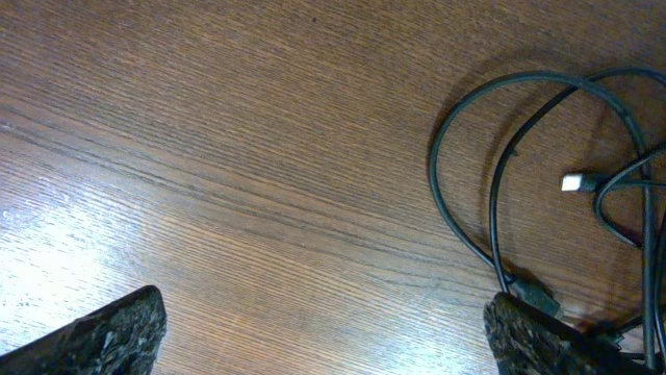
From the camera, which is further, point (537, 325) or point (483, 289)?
point (483, 289)

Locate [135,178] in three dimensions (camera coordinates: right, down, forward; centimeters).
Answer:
(-10.4, -0.5, 17.6)

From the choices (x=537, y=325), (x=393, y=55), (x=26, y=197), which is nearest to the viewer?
(x=537, y=325)

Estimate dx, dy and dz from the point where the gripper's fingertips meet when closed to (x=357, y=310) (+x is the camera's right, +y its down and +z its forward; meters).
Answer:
(0.014, 0.036, 0.097)

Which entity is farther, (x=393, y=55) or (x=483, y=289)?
(x=483, y=289)

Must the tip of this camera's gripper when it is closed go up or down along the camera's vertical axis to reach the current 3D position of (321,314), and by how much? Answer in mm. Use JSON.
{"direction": "down", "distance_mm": 38}

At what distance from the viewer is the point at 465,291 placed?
18.8cm

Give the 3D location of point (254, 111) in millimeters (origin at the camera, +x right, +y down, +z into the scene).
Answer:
(-39, -38, 167)

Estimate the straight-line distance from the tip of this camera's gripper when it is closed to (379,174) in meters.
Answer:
0.09

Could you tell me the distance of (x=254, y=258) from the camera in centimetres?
18.6

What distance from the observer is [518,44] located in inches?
6.17

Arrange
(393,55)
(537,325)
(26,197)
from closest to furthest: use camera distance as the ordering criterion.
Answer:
(537,325), (393,55), (26,197)

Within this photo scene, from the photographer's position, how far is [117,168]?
17.5 cm

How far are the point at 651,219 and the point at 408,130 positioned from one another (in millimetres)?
137

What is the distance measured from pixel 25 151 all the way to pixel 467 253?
24.0 cm

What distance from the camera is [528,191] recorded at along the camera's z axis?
17.4cm

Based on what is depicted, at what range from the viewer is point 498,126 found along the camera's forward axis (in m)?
0.17

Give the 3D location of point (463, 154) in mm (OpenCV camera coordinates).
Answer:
(65, -17, 170)

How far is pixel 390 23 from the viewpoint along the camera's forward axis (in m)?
0.16

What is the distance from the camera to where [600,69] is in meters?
0.16

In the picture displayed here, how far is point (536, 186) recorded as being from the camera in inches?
6.82

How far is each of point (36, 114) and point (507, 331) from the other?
0.23 metres

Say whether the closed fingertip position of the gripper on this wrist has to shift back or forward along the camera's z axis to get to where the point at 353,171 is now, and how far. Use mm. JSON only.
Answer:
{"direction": "forward", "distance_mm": 78}

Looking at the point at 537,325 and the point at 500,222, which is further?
the point at 500,222

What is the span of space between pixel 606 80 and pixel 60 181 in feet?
0.92

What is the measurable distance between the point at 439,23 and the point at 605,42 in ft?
0.26
